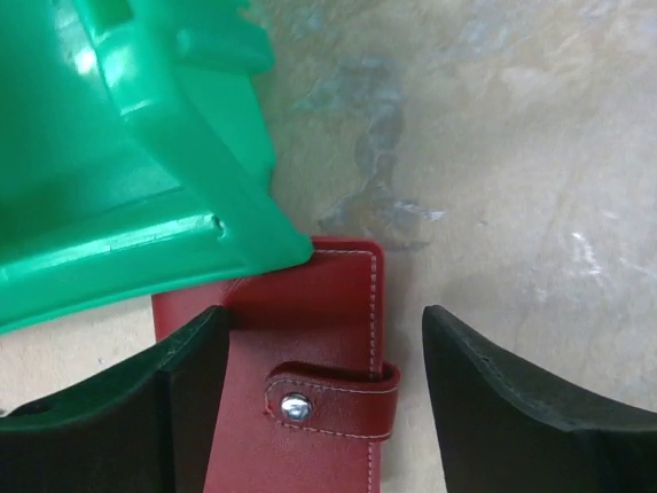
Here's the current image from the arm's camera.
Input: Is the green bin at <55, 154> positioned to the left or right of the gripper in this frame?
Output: Left.
